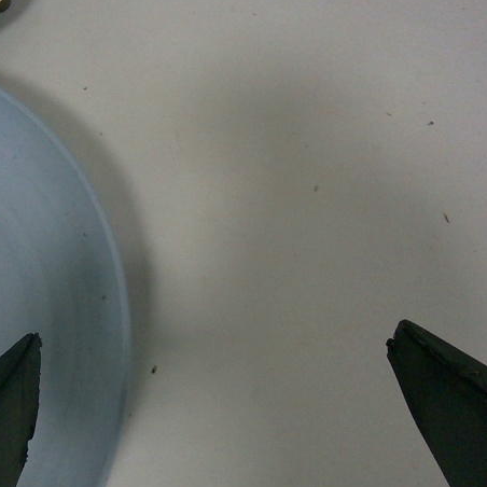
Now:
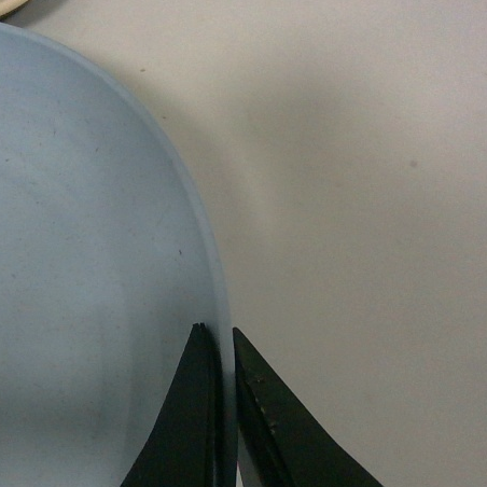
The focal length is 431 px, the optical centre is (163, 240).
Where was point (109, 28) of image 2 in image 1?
[58, 46]
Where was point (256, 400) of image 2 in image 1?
on the gripper
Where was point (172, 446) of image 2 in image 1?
on the gripper
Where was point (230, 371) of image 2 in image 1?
on the gripper
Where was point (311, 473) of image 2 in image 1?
on the gripper
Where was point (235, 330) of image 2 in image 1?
on the gripper
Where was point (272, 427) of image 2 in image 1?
on the gripper
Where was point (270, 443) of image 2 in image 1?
on the gripper
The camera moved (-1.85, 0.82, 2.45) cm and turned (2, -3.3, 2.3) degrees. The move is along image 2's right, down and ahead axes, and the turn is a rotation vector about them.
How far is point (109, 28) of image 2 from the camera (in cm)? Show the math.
Match in image 1: (58, 46)
Lens distortion: small
Without the rotation = (58, 46) rotated by (-2, 3.3, -2.3) degrees = (78, 70)
Disparity in y = 70 - 28 = 42 px
Pixels from centre = 70 - 240 = -170 px
Depth = (focal length · move down - pixels from centre · move ahead) / disparity = (431 · 0.82 - (-170) · 2.45) / 42 = (353.42 - (-416.5)) / 42 = 769.92 / 42 = 18.3 cm
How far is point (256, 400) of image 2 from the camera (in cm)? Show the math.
Match in image 1: it moves with the camera, so can't triangulate
Estimated depth ≈ 7.4 cm
